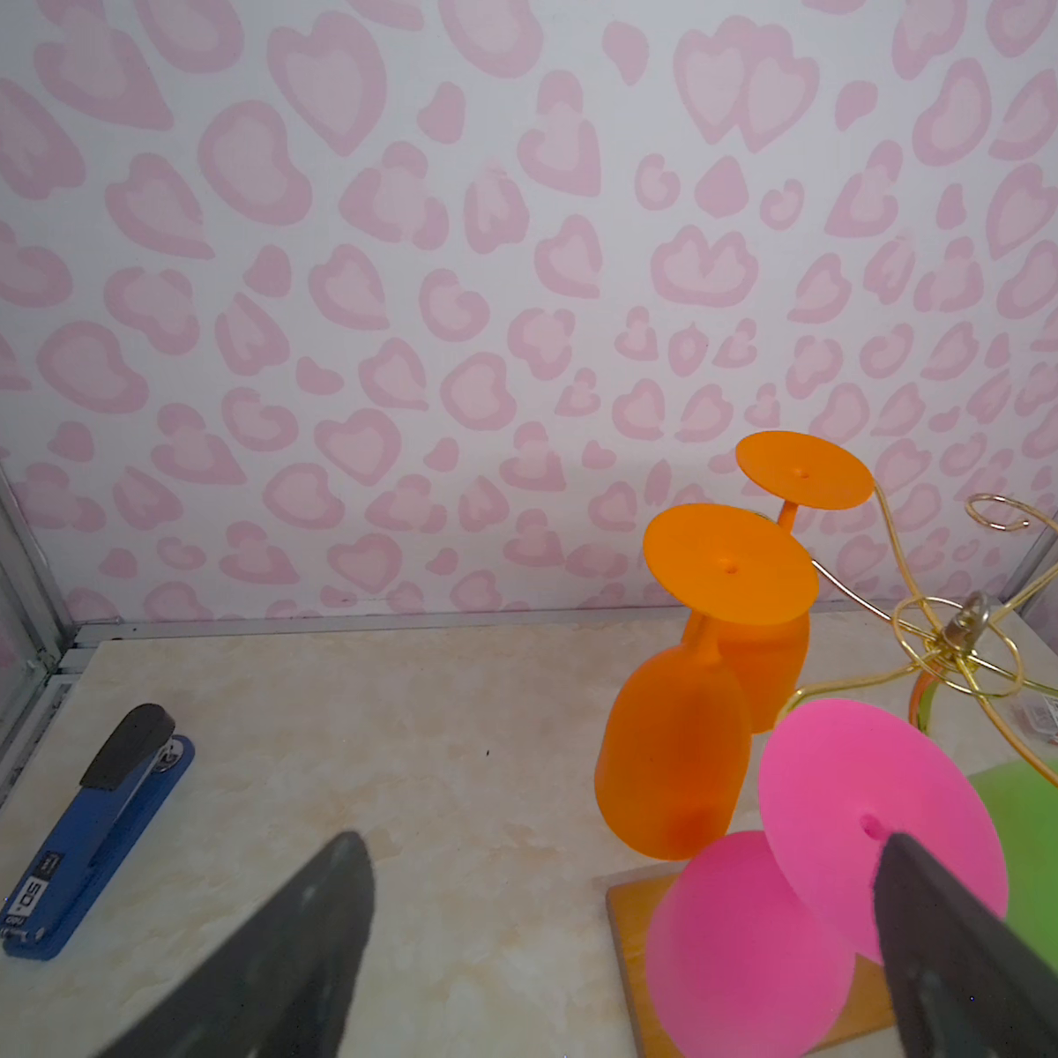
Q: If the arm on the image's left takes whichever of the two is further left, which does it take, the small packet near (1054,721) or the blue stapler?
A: the blue stapler
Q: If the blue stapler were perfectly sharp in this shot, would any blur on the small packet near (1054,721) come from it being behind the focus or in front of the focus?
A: behind the focus
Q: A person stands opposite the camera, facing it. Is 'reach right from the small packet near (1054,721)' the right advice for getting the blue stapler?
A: yes
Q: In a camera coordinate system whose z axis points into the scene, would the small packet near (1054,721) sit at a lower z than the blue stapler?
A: no
